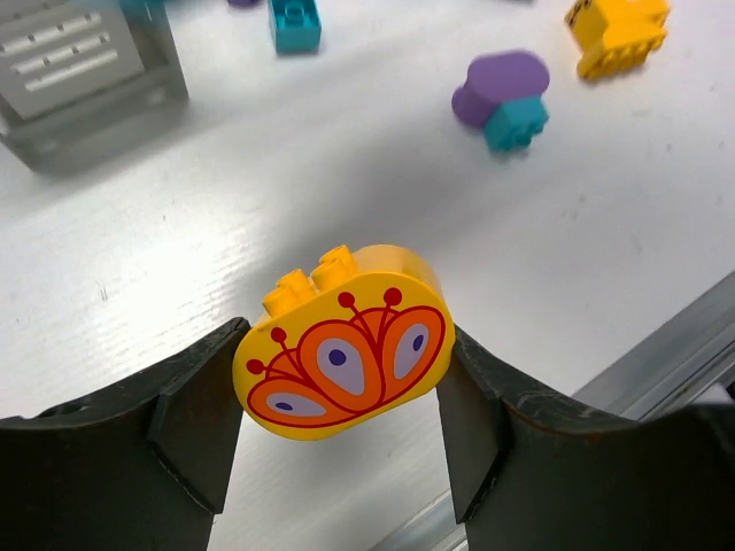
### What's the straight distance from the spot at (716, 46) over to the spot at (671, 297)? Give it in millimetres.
distance from the spot at (716, 46) to the spot at (671, 297) is roughly 248 mm

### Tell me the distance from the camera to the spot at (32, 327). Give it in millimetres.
In camera coordinates, the spot at (32, 327) has a depth of 252 mm.

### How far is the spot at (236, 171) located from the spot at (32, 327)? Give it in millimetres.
Between the spot at (236, 171) and the spot at (32, 327), the distance is 149 mm.

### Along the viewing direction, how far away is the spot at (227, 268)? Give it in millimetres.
The picture puts the spot at (227, 268) at a depth of 278 mm.

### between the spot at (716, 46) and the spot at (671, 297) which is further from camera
Of the two, the spot at (716, 46) and the spot at (671, 297), the farther is the spot at (716, 46).

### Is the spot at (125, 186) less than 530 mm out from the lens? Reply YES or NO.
YES

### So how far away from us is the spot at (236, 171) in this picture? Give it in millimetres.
The range from the camera to the spot at (236, 171) is 294 mm.

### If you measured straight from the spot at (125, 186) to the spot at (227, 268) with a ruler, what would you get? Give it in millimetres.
The estimated distance from the spot at (227, 268) to the spot at (125, 186) is 83 mm.

